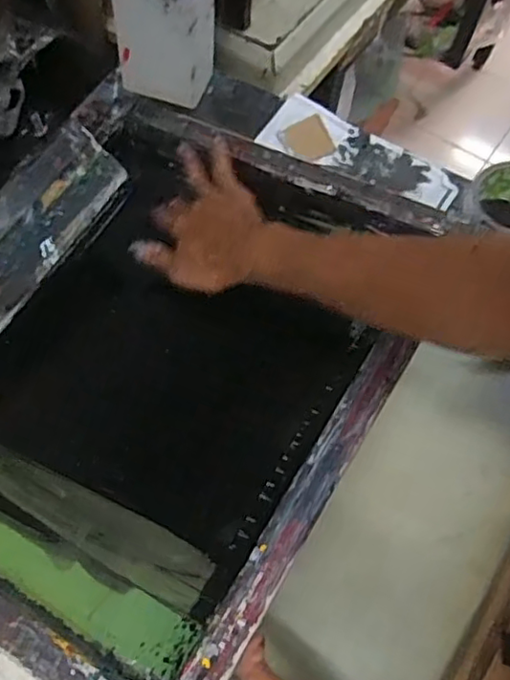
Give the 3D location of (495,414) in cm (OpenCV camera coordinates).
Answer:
(22.7, 7.9, 60.3)

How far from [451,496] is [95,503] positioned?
0.34 meters

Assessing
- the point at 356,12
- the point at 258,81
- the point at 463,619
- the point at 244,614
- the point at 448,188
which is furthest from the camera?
the point at 356,12

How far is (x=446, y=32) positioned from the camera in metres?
1.59

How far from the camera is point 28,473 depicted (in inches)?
19.10

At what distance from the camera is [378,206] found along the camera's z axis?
0.58 meters

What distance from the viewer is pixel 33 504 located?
0.47 metres

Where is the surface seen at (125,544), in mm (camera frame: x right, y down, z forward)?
(-104, 165, 451)

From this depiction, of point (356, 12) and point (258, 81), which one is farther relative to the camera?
point (356, 12)

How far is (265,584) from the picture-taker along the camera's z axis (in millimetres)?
408

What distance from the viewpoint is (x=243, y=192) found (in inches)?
22.06

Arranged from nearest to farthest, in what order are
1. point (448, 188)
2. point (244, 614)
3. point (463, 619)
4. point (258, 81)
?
point (244, 614)
point (463, 619)
point (448, 188)
point (258, 81)

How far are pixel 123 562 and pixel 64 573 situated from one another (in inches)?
1.89

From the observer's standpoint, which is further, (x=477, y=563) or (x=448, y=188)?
(x=448, y=188)

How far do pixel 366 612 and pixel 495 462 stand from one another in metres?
0.19

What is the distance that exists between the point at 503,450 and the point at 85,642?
16.42 inches

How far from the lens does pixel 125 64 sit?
0.69 metres

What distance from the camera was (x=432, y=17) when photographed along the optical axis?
162.3cm

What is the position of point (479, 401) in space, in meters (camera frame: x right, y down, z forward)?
(0.215, 0.066, 0.610)

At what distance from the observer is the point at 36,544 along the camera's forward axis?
1.483 ft

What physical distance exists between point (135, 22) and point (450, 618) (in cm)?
64.9

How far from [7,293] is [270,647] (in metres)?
0.40
